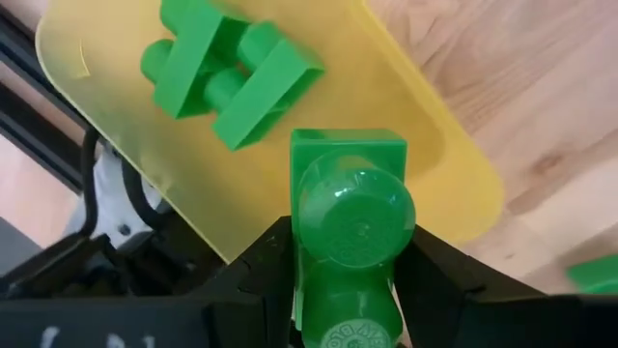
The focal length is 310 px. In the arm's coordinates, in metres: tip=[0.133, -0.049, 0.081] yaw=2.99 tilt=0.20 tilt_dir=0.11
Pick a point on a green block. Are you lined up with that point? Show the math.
Green block: at (349, 207)
Going straight down, the gripper lands at: (340, 231)
Error right in the image ≈ 0.005 m
Error up in the image ≈ 0.027 m
Image right, in the arm's axes = (cos(yaw), sin(yaw)) = (cos(2.99), sin(2.99)) = (-0.989, 0.151)
Image up, in the arm's axes = (-sin(yaw), cos(yaw)) = (-0.151, -0.989)
Move = error right * image right + error up * image up = 0.005 * (-0.989, 0.151) + 0.027 * (-0.151, -0.989) = (-0.009, -0.026) m
Target = tip + move = (0.133, -0.049) + (-0.009, -0.026) = (0.124, -0.075) m
Length of the move = sqrt((-0.009)^2 + (-0.026)^2) = 0.028 m
Lined up (within 0.02 m)? 0.028 >= 0.02, so no
